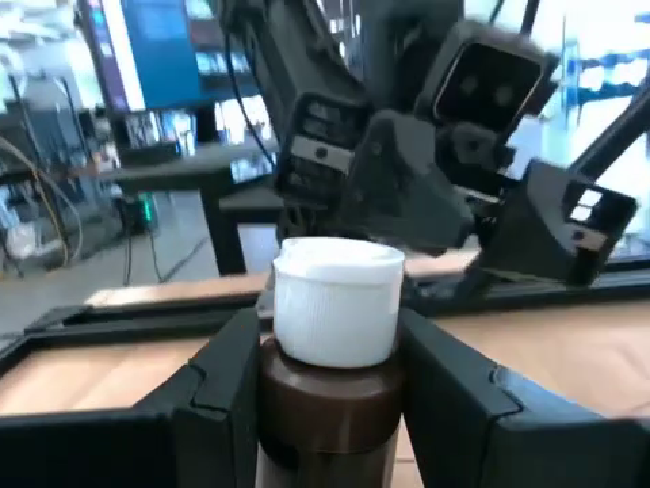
The white cap at (337,305) is how far from the camera? In inches, please. Return JSON.
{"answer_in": 3.3}
From the camera's point of view, which is nearer: point (420,458) or point (52,221)? Return JSON.
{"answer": "point (420,458)"}
Estimate the distance from the camera to point (465,381). In inches, please. Return JSON.
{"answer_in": 2.8}
depth of point (263,260)
In inches, please. Return JSON.
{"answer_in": 38.0}
distance from the white cap at (337,305) to point (18,321)? In inches, please. Return JSON.
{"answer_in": 141.9}
Where along the depth axis is point (245,193), counting from the camera? In inches, please. Return JSON.
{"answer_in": 36.7}
Is point (18,321) nearer to the point the photo was taken from than point (402,357)? Return JSON.
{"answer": false}
